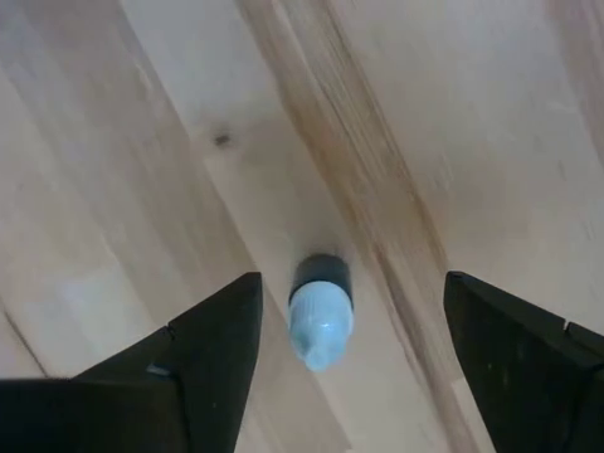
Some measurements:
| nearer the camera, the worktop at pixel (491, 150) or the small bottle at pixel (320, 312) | The small bottle. |
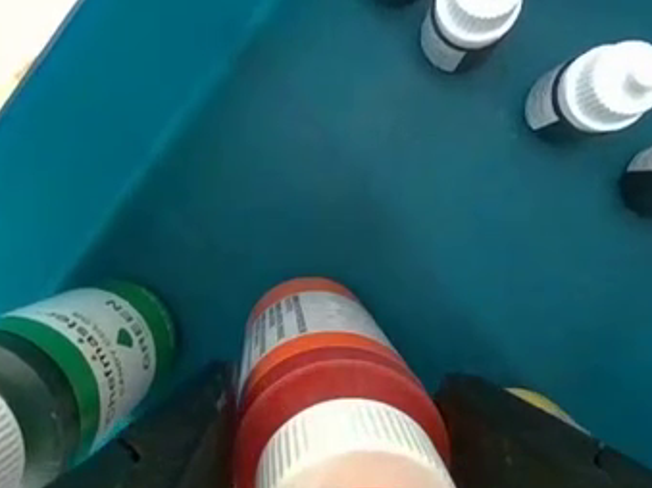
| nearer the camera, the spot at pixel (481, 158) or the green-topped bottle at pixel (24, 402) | The green-topped bottle at pixel (24, 402). |
